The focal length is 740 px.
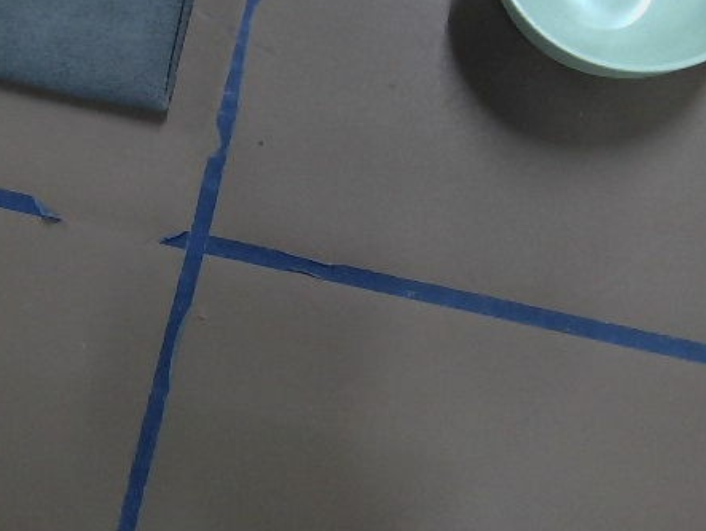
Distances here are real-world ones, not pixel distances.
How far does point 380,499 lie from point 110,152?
22.6cm

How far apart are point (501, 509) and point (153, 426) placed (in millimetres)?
180

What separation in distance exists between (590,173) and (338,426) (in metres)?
0.18

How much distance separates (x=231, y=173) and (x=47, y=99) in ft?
0.35

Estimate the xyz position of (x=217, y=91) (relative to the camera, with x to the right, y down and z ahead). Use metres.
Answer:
(-0.071, -0.091, 0.384)

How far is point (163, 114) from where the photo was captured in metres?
0.38

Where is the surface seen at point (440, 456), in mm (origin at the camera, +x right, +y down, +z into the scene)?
(44, 96, 371)

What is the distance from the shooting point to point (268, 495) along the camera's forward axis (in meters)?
0.37

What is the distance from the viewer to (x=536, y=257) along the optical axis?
0.38 meters

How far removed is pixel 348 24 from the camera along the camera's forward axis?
0.38 m

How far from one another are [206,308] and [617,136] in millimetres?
228

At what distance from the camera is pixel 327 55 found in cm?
38.4

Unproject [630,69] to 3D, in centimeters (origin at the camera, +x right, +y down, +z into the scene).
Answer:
(12.0, -8.5, 32.2)

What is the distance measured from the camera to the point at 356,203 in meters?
0.38

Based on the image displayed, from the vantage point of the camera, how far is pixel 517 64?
14.99 inches

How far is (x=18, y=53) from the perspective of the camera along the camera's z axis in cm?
37.5

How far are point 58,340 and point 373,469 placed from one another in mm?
175

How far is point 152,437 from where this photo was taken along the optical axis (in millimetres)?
375
